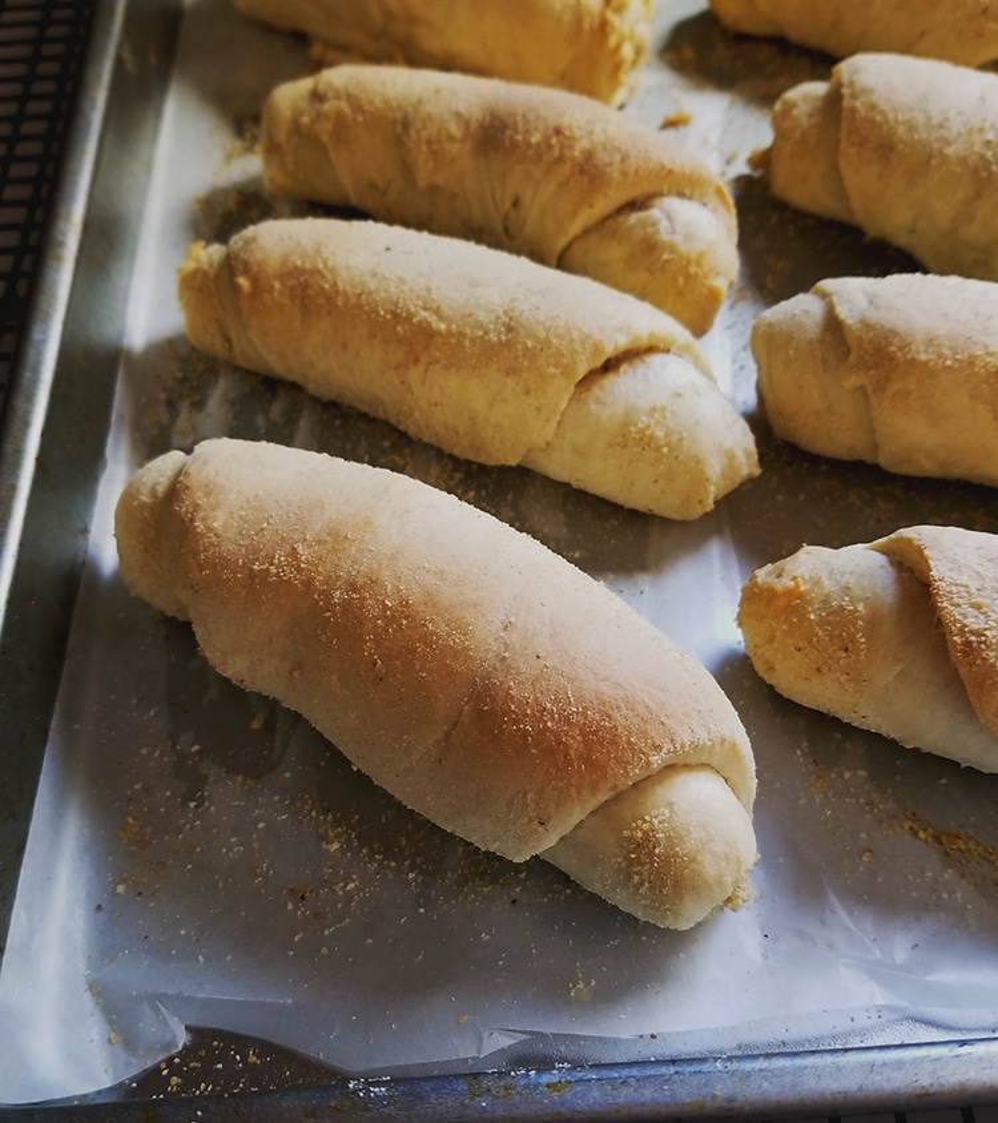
<question>Which object lies further away from the lens, the golden brown bread roll @ (457,668) or the point at (669,347)?</question>
<answer>The point at (669,347).</answer>
<question>Range to the point at (858,76)?</question>
<answer>35.8cm.</answer>
<question>Camera distance of the point at (922,254)?</question>
<answer>36.2cm.</answer>
<question>Measure how far the point at (669,347) and the point at (922,254) are from each other.</question>
<answer>7.8cm.</answer>
<question>how far away is the golden brown bread roll @ (457,668) from the point at (582,818)</question>
<answer>3.5cm.</answer>
<question>How far is the point at (582,818) from where the picture was taken?</question>
<answer>27.0cm.</answer>
